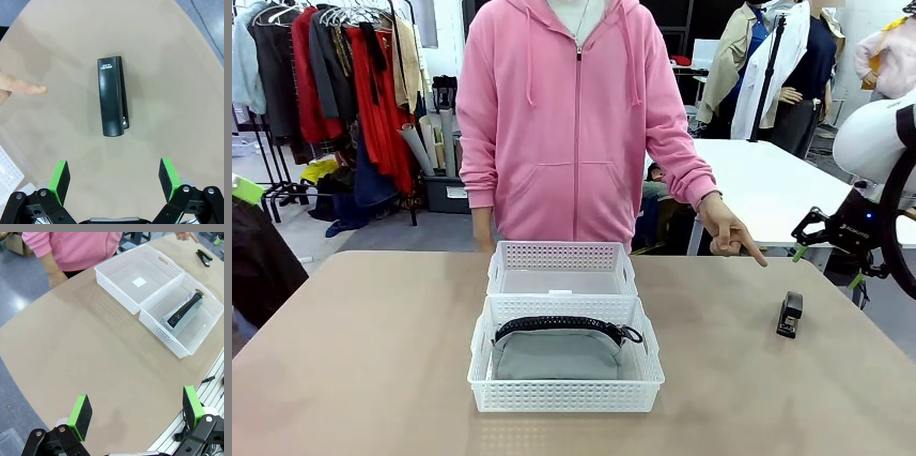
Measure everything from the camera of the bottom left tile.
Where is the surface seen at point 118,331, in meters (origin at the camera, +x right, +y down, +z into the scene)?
(0.021, -0.041, 0.540)

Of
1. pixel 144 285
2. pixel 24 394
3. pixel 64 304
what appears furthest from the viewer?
pixel 144 285

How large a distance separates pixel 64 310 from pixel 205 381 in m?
0.625

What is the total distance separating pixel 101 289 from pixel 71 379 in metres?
0.339

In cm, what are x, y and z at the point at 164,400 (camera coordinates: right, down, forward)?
(15.6, 16.7, 46.8)

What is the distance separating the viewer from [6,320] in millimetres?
1517

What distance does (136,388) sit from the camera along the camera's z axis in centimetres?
47.5

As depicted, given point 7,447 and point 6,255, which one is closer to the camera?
point 7,447

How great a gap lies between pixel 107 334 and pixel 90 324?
6.4 cm

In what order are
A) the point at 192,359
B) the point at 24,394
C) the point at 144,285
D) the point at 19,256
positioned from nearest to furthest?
the point at 24,394, the point at 192,359, the point at 144,285, the point at 19,256

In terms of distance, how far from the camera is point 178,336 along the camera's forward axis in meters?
0.556

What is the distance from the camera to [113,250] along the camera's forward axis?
30.21 inches

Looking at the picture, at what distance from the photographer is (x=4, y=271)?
1.783 meters

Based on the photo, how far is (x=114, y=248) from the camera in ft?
2.461

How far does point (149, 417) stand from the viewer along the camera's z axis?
443 millimetres

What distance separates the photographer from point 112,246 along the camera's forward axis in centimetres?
72.3

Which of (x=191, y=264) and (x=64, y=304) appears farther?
(x=191, y=264)

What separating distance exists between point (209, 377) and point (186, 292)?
1.242 ft

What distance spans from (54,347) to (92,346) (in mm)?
117

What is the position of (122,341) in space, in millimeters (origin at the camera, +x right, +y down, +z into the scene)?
(34, -7, 528)

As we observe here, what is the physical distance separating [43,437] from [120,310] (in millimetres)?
522

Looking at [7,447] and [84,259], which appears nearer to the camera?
[84,259]

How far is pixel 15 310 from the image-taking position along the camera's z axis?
1.567 metres
